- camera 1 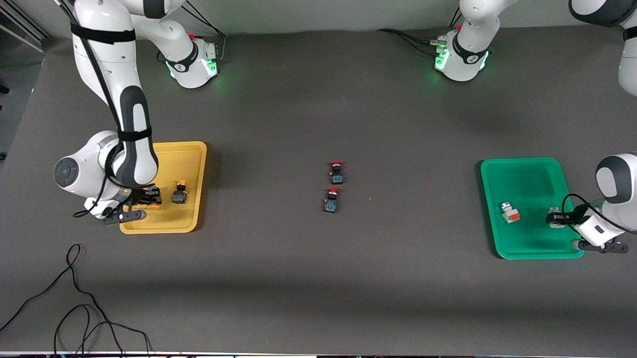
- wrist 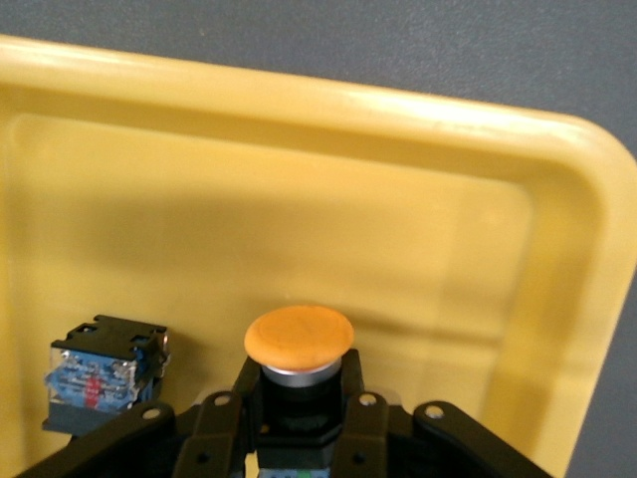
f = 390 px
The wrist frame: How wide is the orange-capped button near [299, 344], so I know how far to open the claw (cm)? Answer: 4
